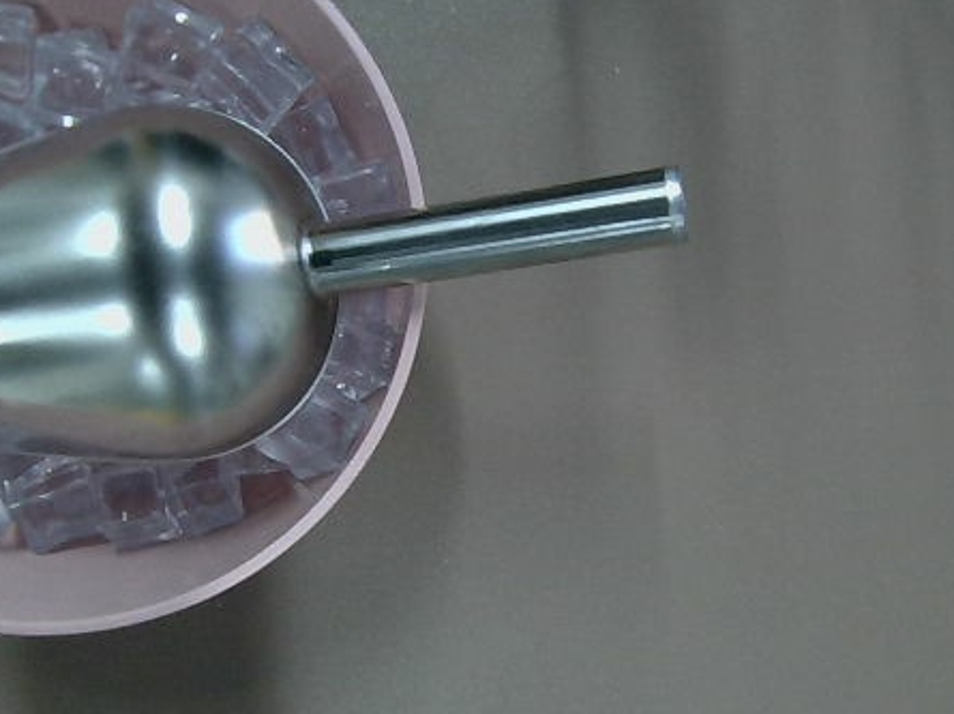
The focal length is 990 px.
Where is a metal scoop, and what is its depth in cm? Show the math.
Pixel: (112, 290)
Opposite edges: (265, 140), (265, 432)
Size in pixels = 432 − 140 = 292 px
Physical size ≈ 7.5 cm
Distance from the camera = focal length × physical size / size in pixels = 990 × 7.5 / 292 = 25.4 cm
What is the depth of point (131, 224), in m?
0.240
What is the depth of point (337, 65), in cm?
27.5
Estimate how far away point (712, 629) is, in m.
0.371
